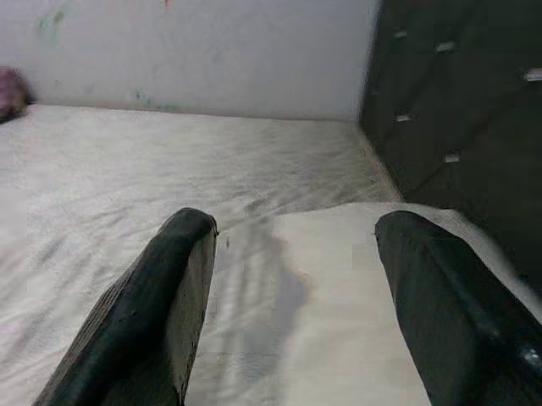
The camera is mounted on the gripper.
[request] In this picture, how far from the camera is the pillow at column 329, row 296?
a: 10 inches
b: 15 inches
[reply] b: 15 inches
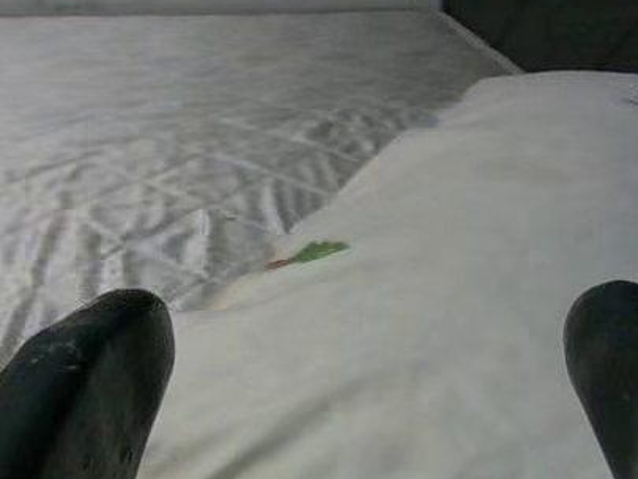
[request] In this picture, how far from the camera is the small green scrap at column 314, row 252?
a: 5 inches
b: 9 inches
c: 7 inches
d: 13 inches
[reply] d: 13 inches
